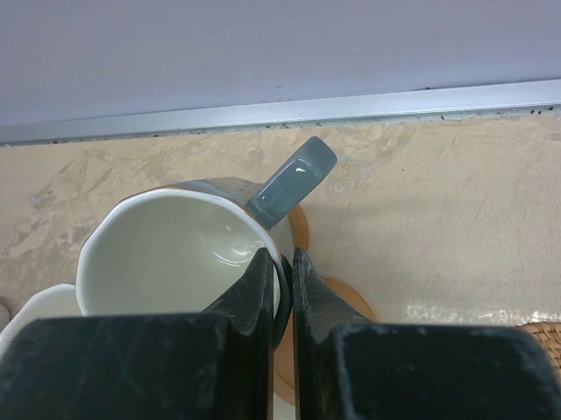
* **depth at the point at column 102, row 24 (inches):** 9.7
* **closer one (the point at column 59, row 172, the point at column 522, row 107):** point at column 522, row 107
* **camera-to-point at column 54, row 184 distance (inches):** 13.6
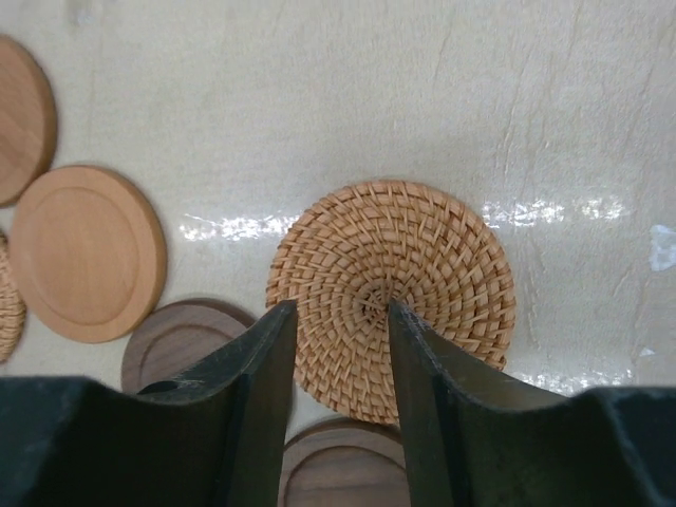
* **depth at the point at column 87, row 127 (inches):** 8.1
* **closer one (the point at column 594, row 43, the point at column 363, row 440):** point at column 594, row 43
* **camera-to-point at column 579, row 334 distance (inches):** 6.6
